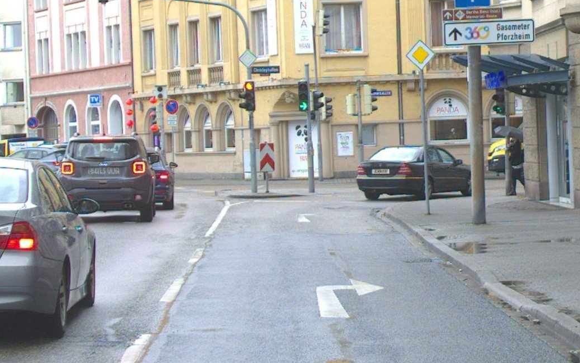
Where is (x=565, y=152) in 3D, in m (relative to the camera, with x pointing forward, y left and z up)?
(41.29, -5.92, 0.62)

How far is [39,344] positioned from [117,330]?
1.07 m

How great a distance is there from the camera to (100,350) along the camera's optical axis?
46.2 feet

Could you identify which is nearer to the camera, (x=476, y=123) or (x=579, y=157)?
(x=579, y=157)

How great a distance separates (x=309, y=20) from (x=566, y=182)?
31.7m

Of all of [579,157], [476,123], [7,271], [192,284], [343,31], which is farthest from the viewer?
[476,123]

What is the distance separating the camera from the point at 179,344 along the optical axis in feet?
46.7

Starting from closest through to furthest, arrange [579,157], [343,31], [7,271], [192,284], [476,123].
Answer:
[7,271] < [192,284] < [579,157] < [343,31] < [476,123]

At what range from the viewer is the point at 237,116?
257 ft

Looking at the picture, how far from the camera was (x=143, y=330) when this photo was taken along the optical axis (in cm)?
1553

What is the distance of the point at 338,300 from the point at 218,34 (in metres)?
61.3

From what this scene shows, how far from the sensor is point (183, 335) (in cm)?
1483

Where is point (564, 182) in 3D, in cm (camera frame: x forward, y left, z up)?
(4135, -592, -3)

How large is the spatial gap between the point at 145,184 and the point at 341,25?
104 feet

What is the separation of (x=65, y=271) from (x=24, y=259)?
0.39 m

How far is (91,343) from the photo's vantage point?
1455cm

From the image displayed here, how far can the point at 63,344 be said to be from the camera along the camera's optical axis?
14.5m

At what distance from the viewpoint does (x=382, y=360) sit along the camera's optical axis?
13378mm

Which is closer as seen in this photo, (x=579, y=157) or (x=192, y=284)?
(x=192, y=284)

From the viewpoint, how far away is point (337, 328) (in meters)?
15.4

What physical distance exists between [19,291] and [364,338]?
2778mm

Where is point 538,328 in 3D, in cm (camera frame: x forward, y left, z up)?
(1549, -200, -118)
